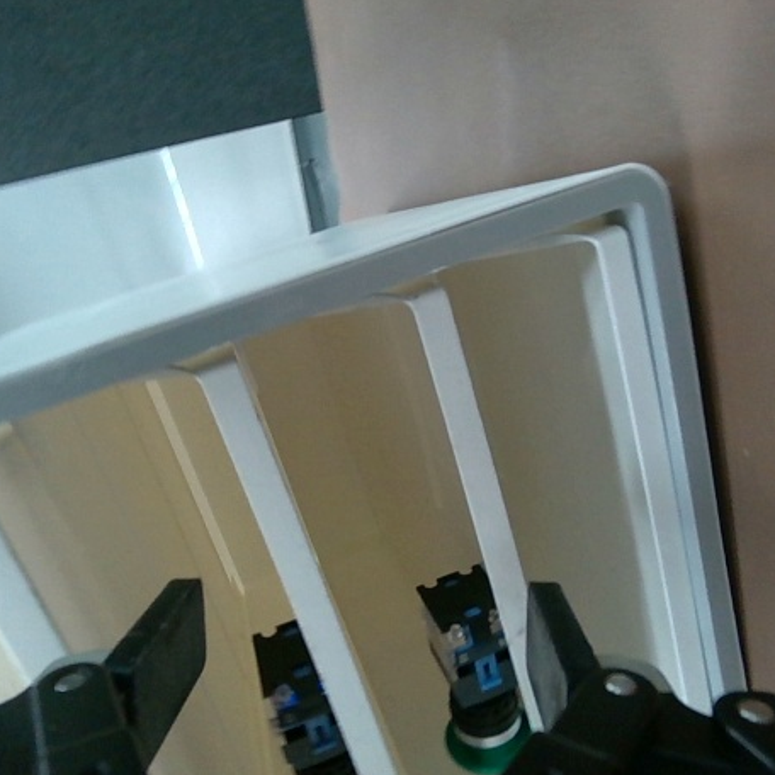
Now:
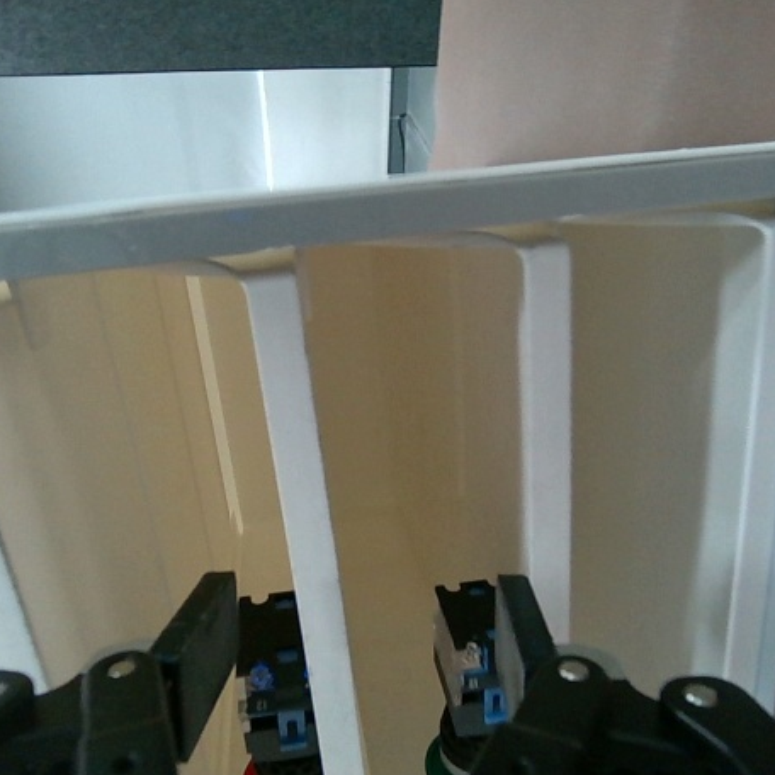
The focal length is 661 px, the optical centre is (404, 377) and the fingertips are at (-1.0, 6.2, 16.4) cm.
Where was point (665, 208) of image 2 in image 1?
[510, 245]
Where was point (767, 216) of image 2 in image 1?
[596, 230]
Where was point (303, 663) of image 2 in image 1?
[315, 674]
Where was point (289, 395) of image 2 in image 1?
[250, 458]
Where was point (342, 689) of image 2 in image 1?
[350, 683]
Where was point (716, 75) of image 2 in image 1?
[545, 115]
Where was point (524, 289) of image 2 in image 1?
[419, 331]
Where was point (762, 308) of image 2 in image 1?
[610, 299]
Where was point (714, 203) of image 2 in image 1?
[550, 231]
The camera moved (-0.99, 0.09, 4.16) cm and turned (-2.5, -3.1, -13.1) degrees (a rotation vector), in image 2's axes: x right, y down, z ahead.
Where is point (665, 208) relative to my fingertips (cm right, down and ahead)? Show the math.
Match in image 1: (510, 245)
Lens distortion: small
Corrected for the turn = (510, 245) rotated by (2.5, 3.1, 13.1) degrees = (579, 246)
Disparity in x = 579 - 665 = -86 px
Pixels from centre = 579 - 404 = 175 px
Depth = (focal length * move right - pixels from centre * move ahead) / disparity = (661 * (-0.99) - 175 * 4.16) / (-86) = (-654.39 - 728) / (-86) = -1382.39 / (-86) = 16.1 cm
Right of the camera = (x - centre x) * depth / focal length = (665 - 404) * 16.1 / 661 = 6.4 cm
Down from the camera = (y - centre y) * depth / focal length = (208 - 377) * 16.1 / 661 = -4.1 cm
From the fingertips = (right, down, depth) - fingertips = (6.4, -4.1, 16.1) - (-1.0, 6.2, 16.4) = (7.4, -10.3, -0.3) cm
If I closed now, would that point be between the fingertips? no
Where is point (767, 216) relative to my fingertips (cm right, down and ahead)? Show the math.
Match in image 1: (596, 230)
Lens distortion: small
Corrected for the turn = (596, 230) rotated by (2.5, 3.1, 13.1) degrees = (670, 250)
Disparity in x = 670 - 767 = -97 px
Pixels from centre = 670 - 404 = 266 px
Depth = (focal length * move right - pixels from centre * move ahead) / disparity = (661 * (-0.99) - 266 * 4.16) / (-97) = (-654.39 - 1106.56) / (-97) = -1760.95 / (-97) = 18.2 cm
Right of the camera = (x - centre x) * depth / focal length = (767 - 404) * 18.2 / 661 = 10.0 cm
Down from the camera = (y - centre y) * depth / focal length = (216 - 377) * 18.2 / 661 = -4.4 cm
From the fingertips = (right, down, depth) - fingertips = (10.0, -4.4, 18.2) - (-1.0, 6.2, 16.4) = (11.0, -10.6, 1.8) cm
If I closed now, would that point be between the fingertips? no
